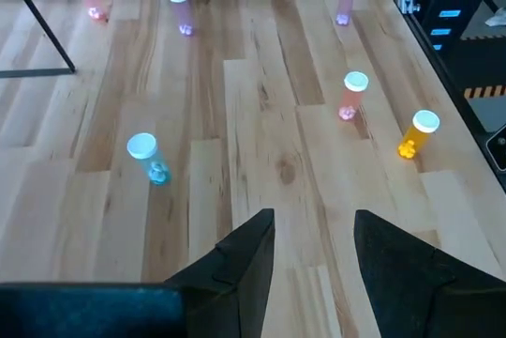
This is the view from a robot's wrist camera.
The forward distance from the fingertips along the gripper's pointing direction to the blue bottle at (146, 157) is 17.7 cm.
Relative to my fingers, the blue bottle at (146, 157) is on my left.
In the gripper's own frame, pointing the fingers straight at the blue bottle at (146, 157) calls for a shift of 14.9 cm left and 3.0 cm down.
